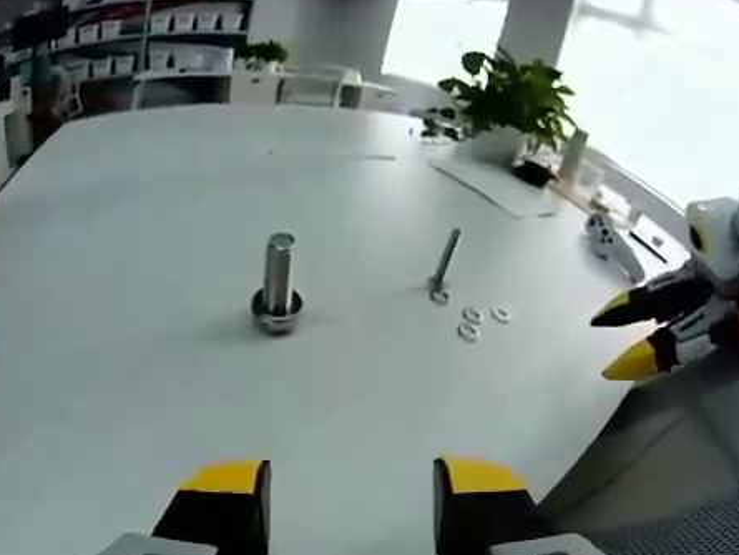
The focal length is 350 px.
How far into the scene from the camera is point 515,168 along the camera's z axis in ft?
2.998

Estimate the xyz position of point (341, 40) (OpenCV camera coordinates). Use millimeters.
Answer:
(-325, -3262, 4030)

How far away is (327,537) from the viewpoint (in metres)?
0.135

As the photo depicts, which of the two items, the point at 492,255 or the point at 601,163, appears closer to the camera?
the point at 492,255

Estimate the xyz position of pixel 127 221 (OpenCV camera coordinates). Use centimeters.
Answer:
(-25.8, -6.6, 31.0)

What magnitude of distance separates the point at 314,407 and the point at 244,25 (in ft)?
16.963

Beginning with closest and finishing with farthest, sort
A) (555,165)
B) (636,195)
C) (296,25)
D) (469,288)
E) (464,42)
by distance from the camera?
(469,288)
(555,165)
(636,195)
(464,42)
(296,25)

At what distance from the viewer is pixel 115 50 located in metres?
2.914

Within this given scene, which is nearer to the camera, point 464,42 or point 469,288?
point 469,288

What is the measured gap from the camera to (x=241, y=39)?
3729 millimetres

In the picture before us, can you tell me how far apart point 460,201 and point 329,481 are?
50.4 cm

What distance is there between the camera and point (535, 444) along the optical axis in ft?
0.678

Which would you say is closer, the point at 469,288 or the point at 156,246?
the point at 156,246

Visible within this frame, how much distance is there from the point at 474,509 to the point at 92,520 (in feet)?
0.573

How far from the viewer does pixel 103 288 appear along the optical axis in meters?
0.228

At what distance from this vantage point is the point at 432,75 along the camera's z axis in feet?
11.245

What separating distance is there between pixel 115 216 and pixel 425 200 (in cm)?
42.8

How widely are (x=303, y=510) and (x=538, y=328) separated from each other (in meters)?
0.279

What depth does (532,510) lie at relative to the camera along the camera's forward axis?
0.070m

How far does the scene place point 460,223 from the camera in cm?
48.6

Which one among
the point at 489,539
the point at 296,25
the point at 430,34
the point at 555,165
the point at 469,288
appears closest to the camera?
the point at 489,539

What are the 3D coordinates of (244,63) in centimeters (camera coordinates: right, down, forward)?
(-113.4, -206.3, 275.6)

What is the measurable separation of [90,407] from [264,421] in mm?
111
